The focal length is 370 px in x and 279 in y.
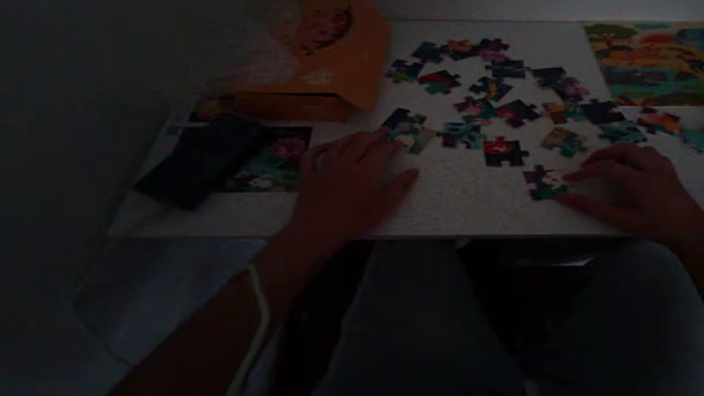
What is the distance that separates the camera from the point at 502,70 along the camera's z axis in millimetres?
453

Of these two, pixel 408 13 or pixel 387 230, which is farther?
pixel 408 13

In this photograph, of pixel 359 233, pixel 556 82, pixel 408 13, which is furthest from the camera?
pixel 408 13

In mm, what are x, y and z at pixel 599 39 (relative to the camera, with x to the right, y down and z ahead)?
(364, -311, 453)

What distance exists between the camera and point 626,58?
42.8 cm

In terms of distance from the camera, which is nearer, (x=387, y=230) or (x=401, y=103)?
(x=387, y=230)

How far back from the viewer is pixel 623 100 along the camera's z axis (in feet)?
1.31

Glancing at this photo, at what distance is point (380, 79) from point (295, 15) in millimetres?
141

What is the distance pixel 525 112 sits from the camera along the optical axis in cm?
41.8

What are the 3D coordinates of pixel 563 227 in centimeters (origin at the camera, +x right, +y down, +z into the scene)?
(21.4, 4.2, 34.7)

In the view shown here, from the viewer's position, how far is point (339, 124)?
0.46 metres

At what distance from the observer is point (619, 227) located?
1.084ft

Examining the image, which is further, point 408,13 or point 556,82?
point 408,13

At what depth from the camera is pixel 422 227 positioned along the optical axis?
37.4 cm

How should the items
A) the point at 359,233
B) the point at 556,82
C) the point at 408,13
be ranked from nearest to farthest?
the point at 359,233, the point at 556,82, the point at 408,13

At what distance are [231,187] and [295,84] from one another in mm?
165

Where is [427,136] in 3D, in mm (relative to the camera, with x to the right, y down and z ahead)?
(90, -97, 426)

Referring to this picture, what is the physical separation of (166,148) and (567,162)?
0.47 m

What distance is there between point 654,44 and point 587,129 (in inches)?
9.73

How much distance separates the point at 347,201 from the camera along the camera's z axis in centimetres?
36.9

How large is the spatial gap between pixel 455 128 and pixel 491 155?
0.208 feet

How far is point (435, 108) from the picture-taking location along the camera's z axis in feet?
1.45

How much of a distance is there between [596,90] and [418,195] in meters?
0.31
